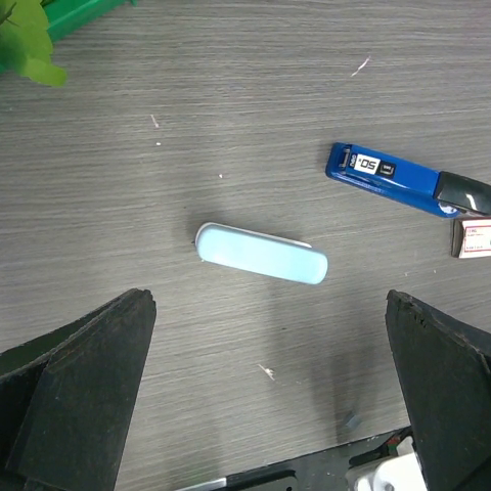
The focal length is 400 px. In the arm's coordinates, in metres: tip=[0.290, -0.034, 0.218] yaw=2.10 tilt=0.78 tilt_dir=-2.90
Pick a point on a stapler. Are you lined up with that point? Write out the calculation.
Stapler: at (389, 177)
Spot straight below the gripper: (211, 243)
Error right in the picture ≈ 0.149 m
Error up in the picture ≈ 0.052 m
Picture right, in the arm's axes = (cos(yaw), sin(yaw)) = (cos(2.10), sin(2.10)) = (-0.505, 0.863)
Picture up, in the arm's axes = (-sin(yaw), cos(yaw)) = (-0.863, -0.505)
Move = error right × picture right + error up × picture up = 0.149 × (-0.505, 0.863) + 0.052 × (-0.863, -0.505) = (-0.120, 0.102) m
New position = tip + move = (0.290, -0.034) + (-0.120, 0.102) = (0.170, 0.068) m
Length of the move = √((-0.120)² + 0.102²) = 0.157 m
Lined up (within 0.02 m)? 0.157 ≥ 0.02, so no
